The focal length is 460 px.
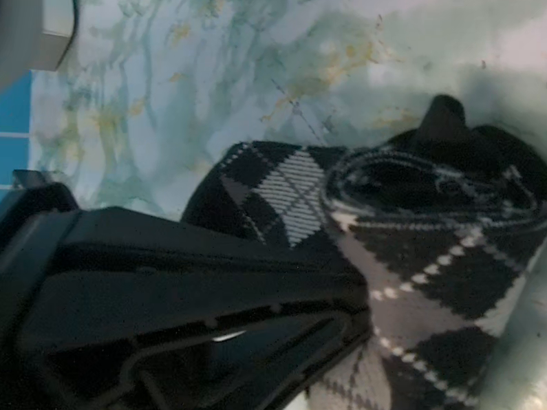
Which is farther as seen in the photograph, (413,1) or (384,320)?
(413,1)

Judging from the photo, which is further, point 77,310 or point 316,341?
point 316,341

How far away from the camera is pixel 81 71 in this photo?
0.446 m

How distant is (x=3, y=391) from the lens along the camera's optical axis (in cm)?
10.7

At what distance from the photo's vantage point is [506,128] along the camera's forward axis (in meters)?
0.121

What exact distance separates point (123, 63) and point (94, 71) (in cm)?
5.8

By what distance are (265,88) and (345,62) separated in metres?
0.054

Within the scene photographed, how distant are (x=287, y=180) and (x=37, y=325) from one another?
90mm

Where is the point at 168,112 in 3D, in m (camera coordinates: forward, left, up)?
(0.313, 0.055, 0.051)

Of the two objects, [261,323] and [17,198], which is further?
[17,198]

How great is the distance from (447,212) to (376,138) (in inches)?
2.83

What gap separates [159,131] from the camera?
32.4cm

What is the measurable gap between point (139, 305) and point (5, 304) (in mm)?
24

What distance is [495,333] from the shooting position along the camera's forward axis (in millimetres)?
101

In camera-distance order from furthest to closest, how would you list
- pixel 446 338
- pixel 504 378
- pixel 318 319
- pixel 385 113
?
pixel 385 113 > pixel 318 319 > pixel 504 378 > pixel 446 338

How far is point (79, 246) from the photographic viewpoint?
0.447ft

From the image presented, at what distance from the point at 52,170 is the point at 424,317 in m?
0.472

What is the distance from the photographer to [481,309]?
96 mm

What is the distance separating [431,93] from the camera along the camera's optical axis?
14.5 cm

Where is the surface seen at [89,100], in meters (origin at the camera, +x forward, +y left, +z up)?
(0.431, 0.130, 0.076)

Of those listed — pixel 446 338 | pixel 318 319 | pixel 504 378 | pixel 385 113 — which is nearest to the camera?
pixel 446 338

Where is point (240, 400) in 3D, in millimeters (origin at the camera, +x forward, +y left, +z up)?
(140, 7, -51)

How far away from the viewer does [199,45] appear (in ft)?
0.921
